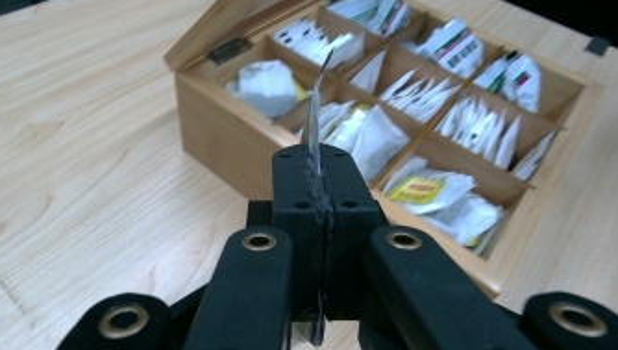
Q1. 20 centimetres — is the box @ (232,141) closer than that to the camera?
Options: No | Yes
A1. No

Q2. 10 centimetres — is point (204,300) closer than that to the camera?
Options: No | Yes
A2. Yes

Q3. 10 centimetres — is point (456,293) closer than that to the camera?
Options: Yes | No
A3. Yes

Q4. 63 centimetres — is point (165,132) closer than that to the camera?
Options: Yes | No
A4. Yes

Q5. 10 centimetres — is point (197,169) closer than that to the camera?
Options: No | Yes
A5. No

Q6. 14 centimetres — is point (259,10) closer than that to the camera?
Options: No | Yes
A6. No

